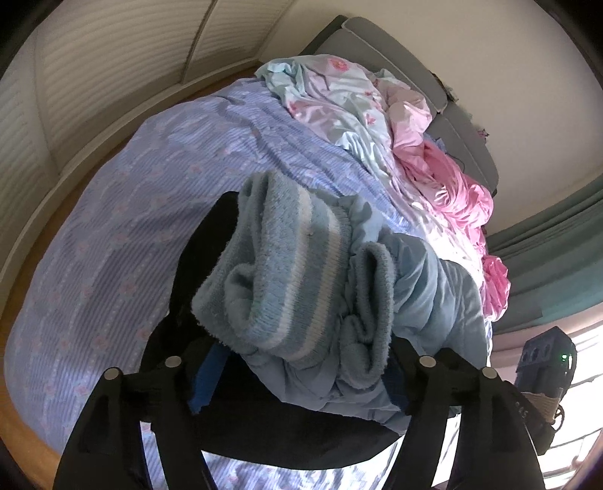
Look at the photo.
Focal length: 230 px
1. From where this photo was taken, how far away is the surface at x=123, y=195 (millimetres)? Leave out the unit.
276
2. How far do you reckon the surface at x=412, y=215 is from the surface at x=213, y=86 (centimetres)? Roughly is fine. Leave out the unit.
148
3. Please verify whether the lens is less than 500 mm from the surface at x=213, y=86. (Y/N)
N.
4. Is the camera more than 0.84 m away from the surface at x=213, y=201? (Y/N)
N.
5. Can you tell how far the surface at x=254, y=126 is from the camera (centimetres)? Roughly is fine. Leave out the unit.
43
